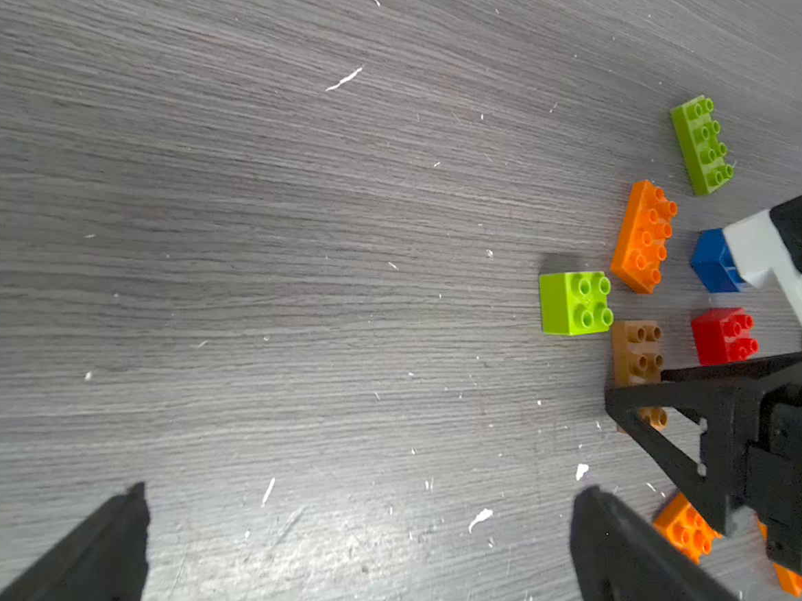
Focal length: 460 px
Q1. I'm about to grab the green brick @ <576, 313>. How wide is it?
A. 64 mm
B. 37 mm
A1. B.

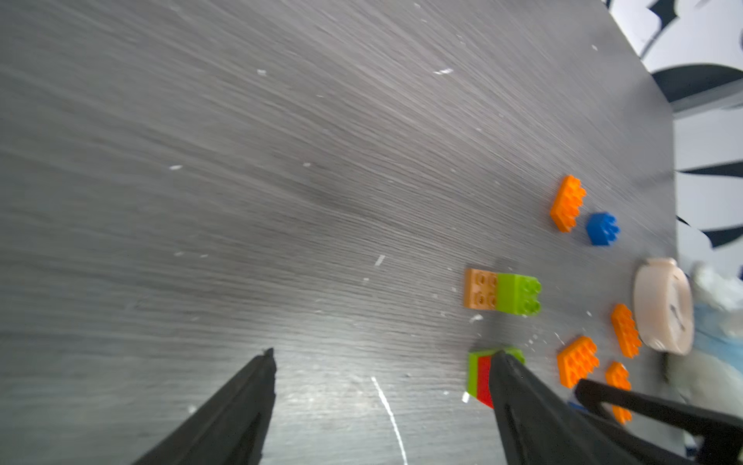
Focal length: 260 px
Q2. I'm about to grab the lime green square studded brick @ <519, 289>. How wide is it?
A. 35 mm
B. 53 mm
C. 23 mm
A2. A.

